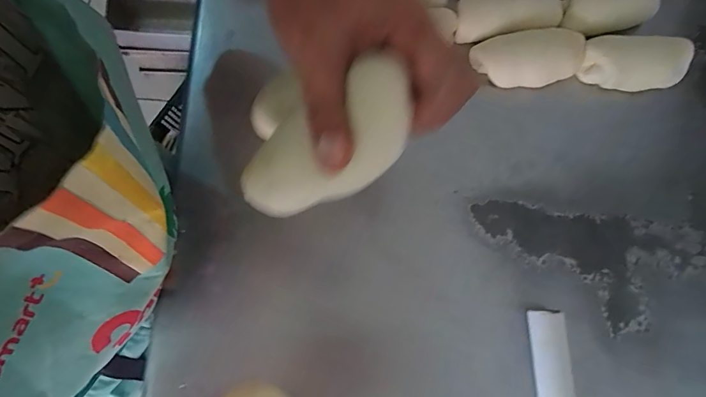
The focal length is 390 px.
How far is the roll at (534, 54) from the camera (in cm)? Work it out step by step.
Edge pixels: (469, 61), (585, 51)
True size ≈ 13.1 cm
Size in the image = √((585 − 469)² + (61 − 51)²) = 116 px
Depth = focal length × true size ÷ size in the image = 390 × 13.1 ÷ 116 = 44.0 cm
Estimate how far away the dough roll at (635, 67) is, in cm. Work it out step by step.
Edge pixels: (583, 62), (690, 64)
True size ≈ 12.1 cm
Size in the image = √((690 − 583)² + (64 − 62)²) = 107 px
Depth = focal length × true size ÷ size in the image = 390 × 12.1 ÷ 107 = 44.1 cm
